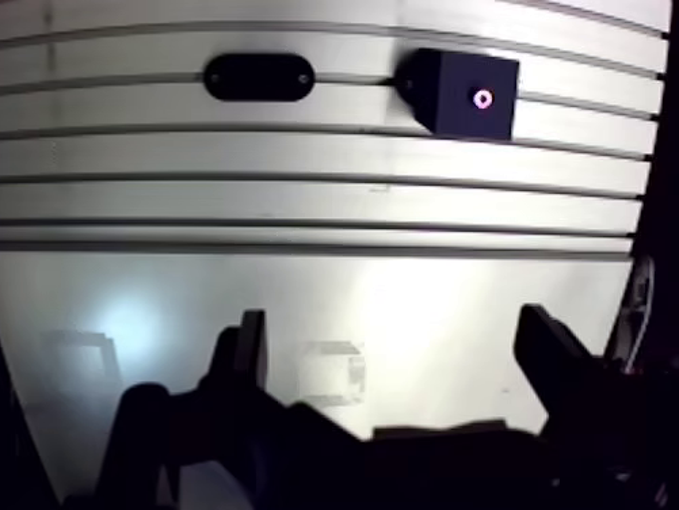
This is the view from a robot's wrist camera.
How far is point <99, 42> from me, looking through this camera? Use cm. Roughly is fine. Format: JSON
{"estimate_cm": 44}
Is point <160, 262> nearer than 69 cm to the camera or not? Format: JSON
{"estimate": true}
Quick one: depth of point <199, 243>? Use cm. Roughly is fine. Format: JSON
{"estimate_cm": 53}
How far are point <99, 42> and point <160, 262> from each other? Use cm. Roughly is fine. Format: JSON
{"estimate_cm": 24}
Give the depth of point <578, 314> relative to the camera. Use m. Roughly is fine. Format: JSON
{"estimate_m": 0.61}
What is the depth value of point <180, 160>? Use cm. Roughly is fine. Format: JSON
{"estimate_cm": 50}
